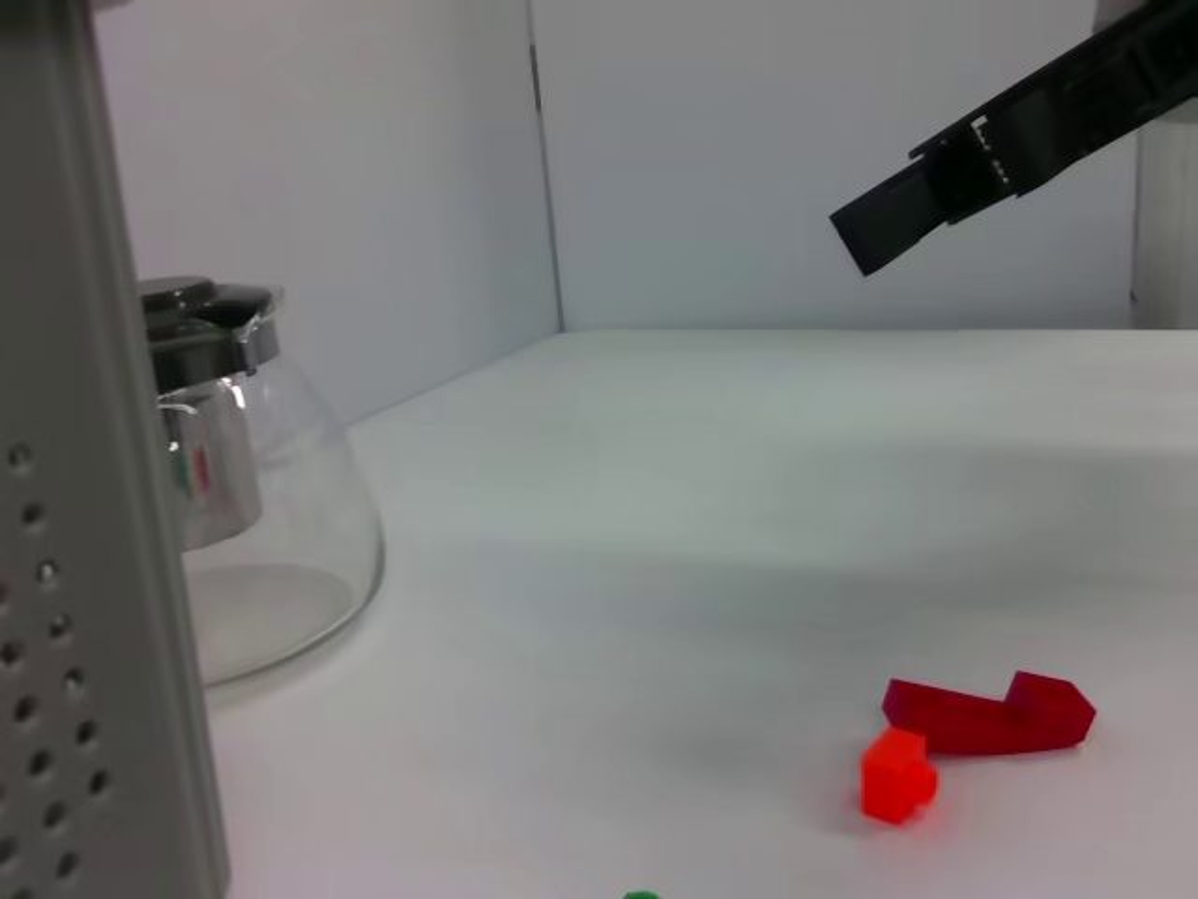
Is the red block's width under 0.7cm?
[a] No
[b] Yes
[a]
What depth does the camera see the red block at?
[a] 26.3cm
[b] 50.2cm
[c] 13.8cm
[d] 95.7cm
[a]
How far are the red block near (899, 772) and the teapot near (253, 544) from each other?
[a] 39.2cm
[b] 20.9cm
[b]
